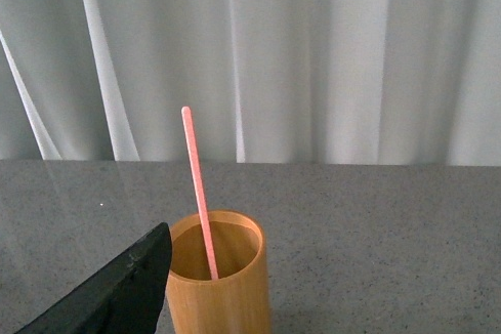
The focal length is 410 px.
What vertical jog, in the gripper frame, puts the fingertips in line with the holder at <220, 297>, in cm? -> Down 17 cm
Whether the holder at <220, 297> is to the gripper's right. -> Nope
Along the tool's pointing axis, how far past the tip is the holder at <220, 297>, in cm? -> 12 cm
